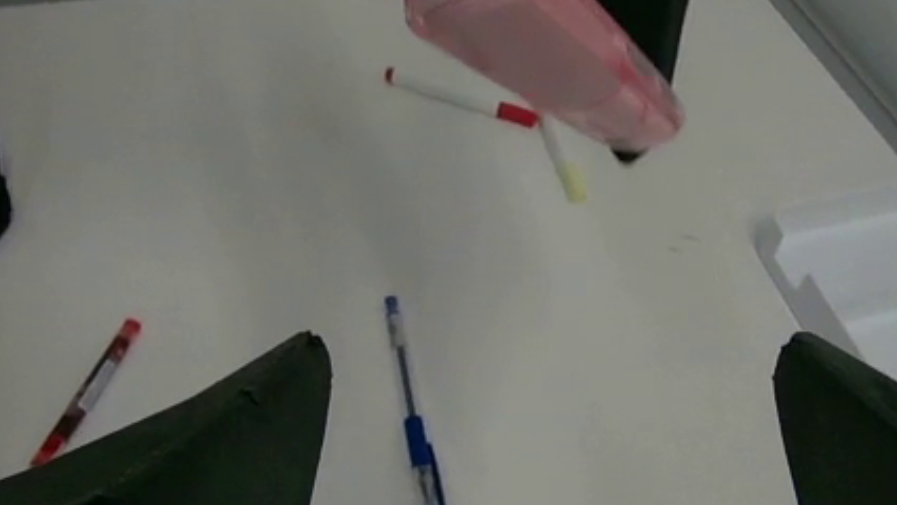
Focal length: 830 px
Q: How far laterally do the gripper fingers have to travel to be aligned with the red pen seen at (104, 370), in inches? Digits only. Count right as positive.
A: -9.9
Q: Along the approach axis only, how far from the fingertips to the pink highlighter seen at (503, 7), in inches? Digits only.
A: 1.5
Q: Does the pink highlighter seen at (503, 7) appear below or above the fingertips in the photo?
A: above
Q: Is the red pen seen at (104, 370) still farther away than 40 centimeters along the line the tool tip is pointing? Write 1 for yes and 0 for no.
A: 0
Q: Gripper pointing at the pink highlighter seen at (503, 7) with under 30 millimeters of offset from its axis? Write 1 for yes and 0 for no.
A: 0
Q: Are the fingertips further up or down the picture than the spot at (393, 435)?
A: up
